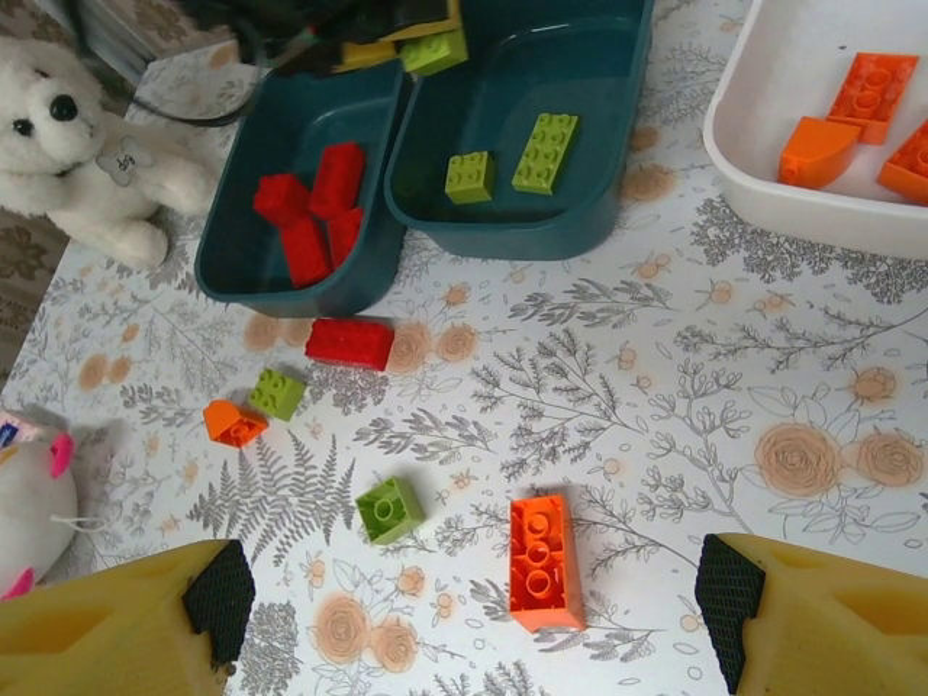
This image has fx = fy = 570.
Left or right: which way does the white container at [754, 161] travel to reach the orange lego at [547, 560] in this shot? Left
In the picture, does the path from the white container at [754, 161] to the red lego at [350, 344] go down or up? Down
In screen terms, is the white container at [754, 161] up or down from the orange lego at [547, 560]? Up
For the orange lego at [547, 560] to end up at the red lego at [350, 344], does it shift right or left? Left
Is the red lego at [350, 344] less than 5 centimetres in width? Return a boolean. True
